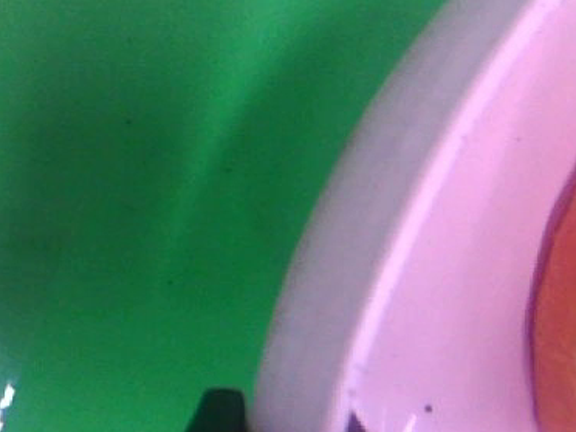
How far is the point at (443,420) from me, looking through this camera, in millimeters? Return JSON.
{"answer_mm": 144}
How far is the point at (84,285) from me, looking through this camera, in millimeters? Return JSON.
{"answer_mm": 176}
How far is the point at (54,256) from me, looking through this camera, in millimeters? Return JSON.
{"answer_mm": 172}
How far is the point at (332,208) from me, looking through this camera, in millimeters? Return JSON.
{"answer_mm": 101}
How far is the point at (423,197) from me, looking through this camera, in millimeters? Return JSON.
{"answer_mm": 91}
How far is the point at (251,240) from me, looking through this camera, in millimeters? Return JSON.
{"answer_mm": 198}
